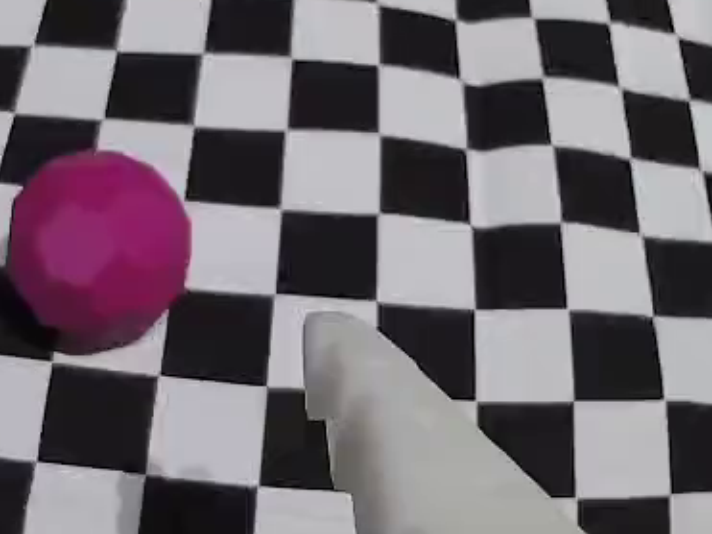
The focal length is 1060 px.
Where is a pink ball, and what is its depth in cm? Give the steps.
Location: (100, 244)
Edges: (30, 178), (166, 314)
Size in pixels = √((166 - 30)² + (314 - 178)²) = 192 px
Real size ≈ 3.4 cm
Distance = focal length · real size / size in pixels = 1060 · 3.4 / 192 = 18.8 cm
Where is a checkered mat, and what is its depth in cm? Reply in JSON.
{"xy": [331, 0], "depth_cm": 25.1}
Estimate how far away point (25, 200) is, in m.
0.183
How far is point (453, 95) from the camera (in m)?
0.236
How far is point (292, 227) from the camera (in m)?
0.213
